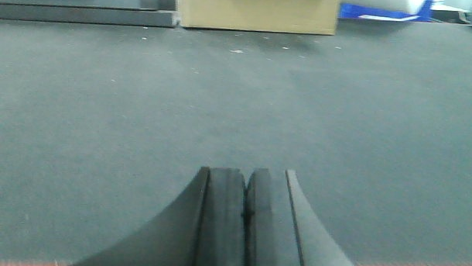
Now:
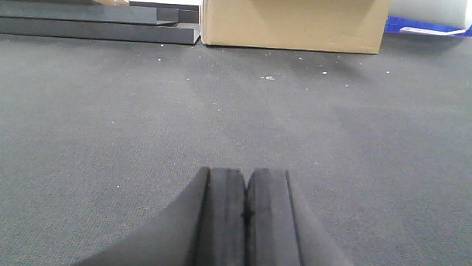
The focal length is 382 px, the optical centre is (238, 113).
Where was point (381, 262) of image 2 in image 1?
[310, 154]
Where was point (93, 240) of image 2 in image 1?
[116, 144]
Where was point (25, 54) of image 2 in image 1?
[27, 35]
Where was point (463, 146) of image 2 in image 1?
[385, 95]
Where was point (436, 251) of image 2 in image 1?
[348, 149]
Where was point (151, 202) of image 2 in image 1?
[152, 126]
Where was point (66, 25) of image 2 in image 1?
[58, 10]
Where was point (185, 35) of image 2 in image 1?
[165, 19]
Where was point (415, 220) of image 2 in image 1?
[338, 135]
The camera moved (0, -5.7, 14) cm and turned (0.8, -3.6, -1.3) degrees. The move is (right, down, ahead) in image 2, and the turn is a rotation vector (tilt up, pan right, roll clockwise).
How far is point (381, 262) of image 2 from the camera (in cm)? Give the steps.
In image 1: (310, 154)
Lens distortion: small
Without the rotation = (310, 154) rotated by (-0.8, 3.6, 1.3) degrees = (334, 162)
Shift in y = 162 - 262 = -100 px
Pixels from centre = 162 - 113 = 49 px
Depth = (focal length * move down - pixels from centre * move ahead) / shift = (382 * (-5.7) - 49 * 14) / (-100) = (-2177.4 - 686) / (-100) = -2863.4 / (-100) = 28.6 cm
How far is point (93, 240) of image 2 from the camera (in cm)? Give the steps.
In image 1: (116, 144)
Lens distortion: small
Without the rotation = (116, 144) rotated by (-0.8, 3.6, 1.3) degrees = (141, 146)
Shift in y = 146 - 240 = -94 px
Pixels from centre = 146 - 113 = 33 px
Depth = (focal length * move down - pixels from centre * move ahead) / shift = (382 * (-5.7) - 33 * 14) / (-94) = (-2177.4 - 462) / (-94) = -2639.4 / (-94) = 28.1 cm
